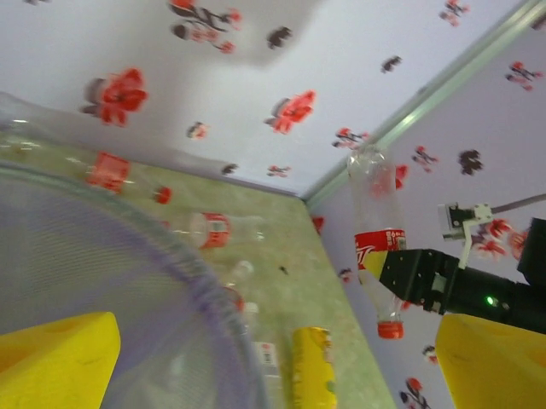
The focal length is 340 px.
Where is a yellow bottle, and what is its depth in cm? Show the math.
Position in the image: (311, 367)
Opposite edges: (293, 368), (333, 368)
Size in the image = 333 - 293 = 40 px
Real size ~ 6.6 cm
Depth = focal length * real size / size in the image = 340 * 6.6 / 40 = 56.1 cm
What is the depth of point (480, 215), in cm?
36.4
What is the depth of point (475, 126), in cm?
73.0
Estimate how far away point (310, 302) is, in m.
0.718
